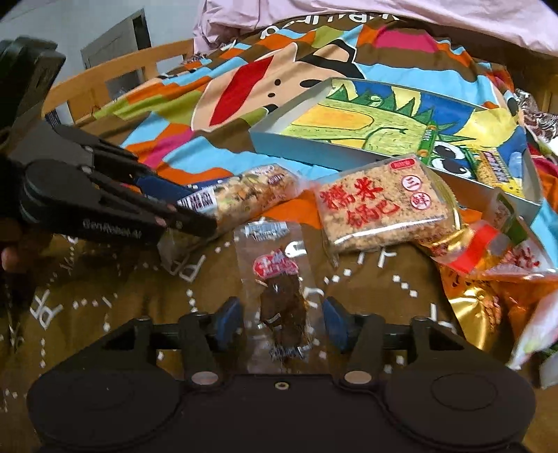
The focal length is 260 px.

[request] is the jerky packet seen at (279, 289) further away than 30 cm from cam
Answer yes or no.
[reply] no
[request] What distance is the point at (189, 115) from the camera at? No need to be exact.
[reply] About 40 cm.
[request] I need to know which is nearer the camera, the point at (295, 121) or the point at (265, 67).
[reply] The point at (295, 121) is closest.
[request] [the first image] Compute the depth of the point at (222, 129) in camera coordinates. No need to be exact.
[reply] About 35 cm from the camera.
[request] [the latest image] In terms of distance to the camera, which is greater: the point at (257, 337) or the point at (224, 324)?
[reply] The point at (257, 337) is more distant.
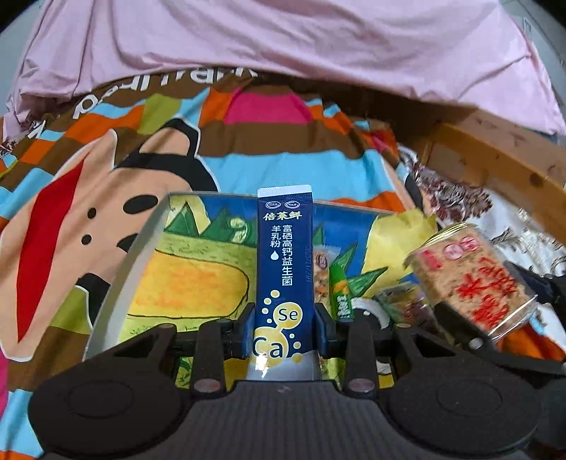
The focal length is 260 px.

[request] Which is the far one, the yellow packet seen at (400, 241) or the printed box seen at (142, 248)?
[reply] The yellow packet, it's more distant.
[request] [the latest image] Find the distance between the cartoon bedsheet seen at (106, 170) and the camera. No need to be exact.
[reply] Depth: 28 cm.
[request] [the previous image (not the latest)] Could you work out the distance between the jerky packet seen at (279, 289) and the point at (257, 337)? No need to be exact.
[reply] Estimated: 3 cm.
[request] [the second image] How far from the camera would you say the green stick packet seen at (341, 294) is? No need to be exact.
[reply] Somewhere near 24 cm.
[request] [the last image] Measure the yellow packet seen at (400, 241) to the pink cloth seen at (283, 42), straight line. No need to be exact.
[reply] About 43 cm.
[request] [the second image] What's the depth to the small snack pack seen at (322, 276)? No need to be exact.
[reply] The depth is 24 cm.
